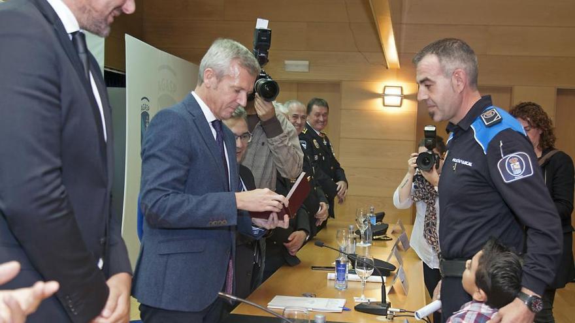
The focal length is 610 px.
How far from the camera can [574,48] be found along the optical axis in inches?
286

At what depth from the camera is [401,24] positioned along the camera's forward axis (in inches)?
296

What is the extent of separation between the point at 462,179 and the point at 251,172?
133 centimetres

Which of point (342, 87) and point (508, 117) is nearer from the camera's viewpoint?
point (508, 117)

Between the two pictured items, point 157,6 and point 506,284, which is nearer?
point 506,284

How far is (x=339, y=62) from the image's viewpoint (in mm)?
7746

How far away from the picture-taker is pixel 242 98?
2.25m

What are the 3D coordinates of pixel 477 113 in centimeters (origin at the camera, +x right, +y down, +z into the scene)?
(68, -17, 219)

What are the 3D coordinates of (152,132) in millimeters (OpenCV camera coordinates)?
(-446, -97, 2025)

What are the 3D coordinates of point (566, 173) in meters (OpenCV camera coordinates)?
(1.86, 0.08, 4.09)

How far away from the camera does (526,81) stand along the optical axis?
7.34m

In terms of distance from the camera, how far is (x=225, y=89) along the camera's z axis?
7.20 ft

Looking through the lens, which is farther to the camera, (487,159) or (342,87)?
(342,87)

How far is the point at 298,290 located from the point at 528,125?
2.17 meters

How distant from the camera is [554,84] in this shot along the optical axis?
23.9ft

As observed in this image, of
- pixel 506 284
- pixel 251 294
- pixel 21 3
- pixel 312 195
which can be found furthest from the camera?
pixel 312 195

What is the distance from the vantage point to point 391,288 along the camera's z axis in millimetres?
2678

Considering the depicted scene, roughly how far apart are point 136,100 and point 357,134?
370cm

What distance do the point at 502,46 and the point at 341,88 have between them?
200 cm

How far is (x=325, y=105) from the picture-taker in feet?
18.6

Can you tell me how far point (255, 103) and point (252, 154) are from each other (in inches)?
13.1

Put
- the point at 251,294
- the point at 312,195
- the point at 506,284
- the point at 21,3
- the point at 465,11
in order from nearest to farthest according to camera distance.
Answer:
the point at 21,3
the point at 506,284
the point at 251,294
the point at 312,195
the point at 465,11

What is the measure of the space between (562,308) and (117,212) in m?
4.08
